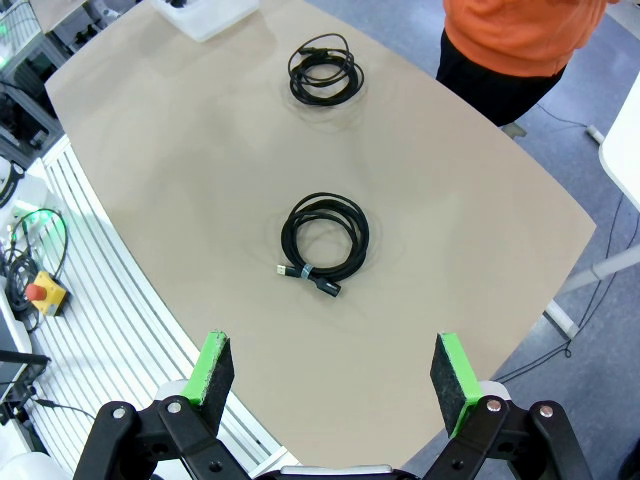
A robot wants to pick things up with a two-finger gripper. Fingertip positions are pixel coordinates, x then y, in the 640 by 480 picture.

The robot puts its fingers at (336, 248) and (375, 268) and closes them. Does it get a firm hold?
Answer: Yes

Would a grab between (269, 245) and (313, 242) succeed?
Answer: Yes

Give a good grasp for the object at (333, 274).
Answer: [[342, 238], [374, 229]]

